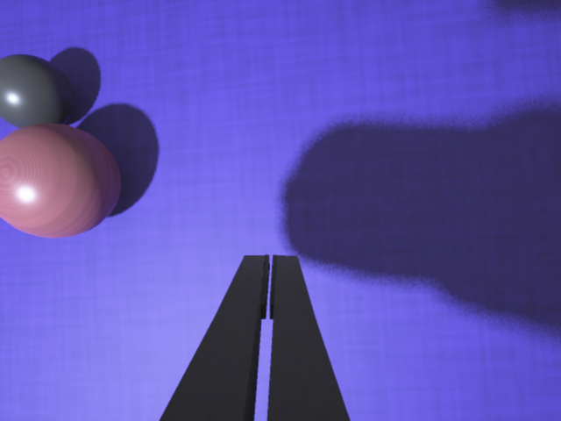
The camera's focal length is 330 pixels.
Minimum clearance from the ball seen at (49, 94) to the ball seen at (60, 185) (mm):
8
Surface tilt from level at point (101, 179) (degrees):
77
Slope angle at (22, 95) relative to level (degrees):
37
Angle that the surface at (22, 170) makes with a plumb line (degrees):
78
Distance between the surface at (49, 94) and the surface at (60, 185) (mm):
60
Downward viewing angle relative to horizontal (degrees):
82
